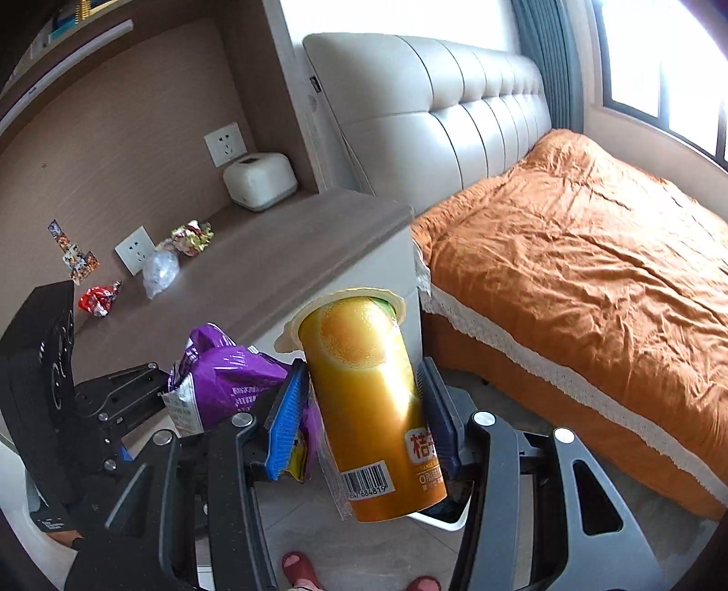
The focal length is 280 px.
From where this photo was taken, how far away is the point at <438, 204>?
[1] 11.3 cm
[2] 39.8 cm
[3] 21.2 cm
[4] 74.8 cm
[4]
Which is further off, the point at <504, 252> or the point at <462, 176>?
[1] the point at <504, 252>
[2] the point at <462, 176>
[2]
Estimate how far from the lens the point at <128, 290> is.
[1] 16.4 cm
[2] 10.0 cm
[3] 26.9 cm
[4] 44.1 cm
[4]
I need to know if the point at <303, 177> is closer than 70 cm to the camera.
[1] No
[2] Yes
[2]
